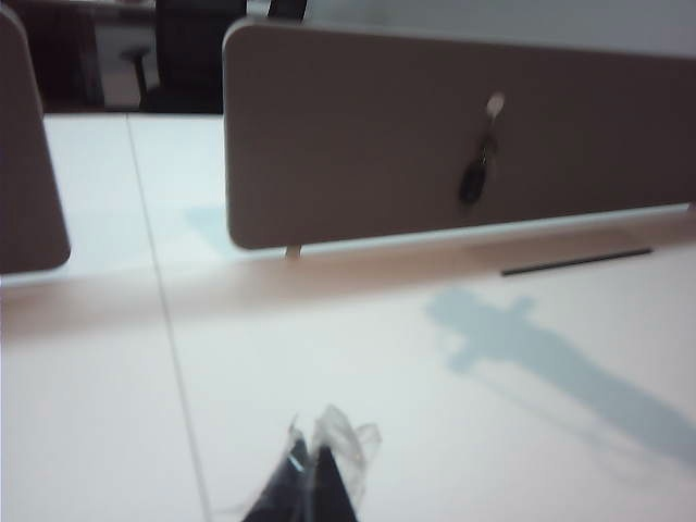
> Please tell me the depth of the point at (206, 320) as seen from the camera.
(A) 302 millimetres (B) 627 millimetres (C) 435 millimetres
B
> Quick check: how far is the point at (625, 437) from the point at (189, 200)?
(A) 1132 millimetres (B) 755 millimetres (C) 1698 millimetres (D) 503 millimetres
B
> What's the range from the camera to the point at (625, 437)?
(A) 1966 millimetres (B) 1041 millimetres (C) 551 millimetres
C
> What's the z-distance of the point at (189, 200) from the camera?
(A) 496 millimetres (B) 153 millimetres (C) 892 millimetres (D) 276 millimetres
C
> distance the point at (206, 320) and the point at (91, 436)
(A) 192 millimetres (B) 122 millimetres
A
> For the log: distance between the point at (547, 199) and the point at (675, 203)?
(A) 105 millimetres (B) 164 millimetres (C) 258 millimetres (D) 405 millimetres
D
> What's the depth to the point at (675, 203)?
(A) 1116 millimetres (B) 2063 millimetres (C) 327 millimetres (D) 604 millimetres
A
> From where the camera stands, is the point at (91, 436) or the point at (547, 199) closer?
(A) the point at (91, 436) (B) the point at (547, 199)
A
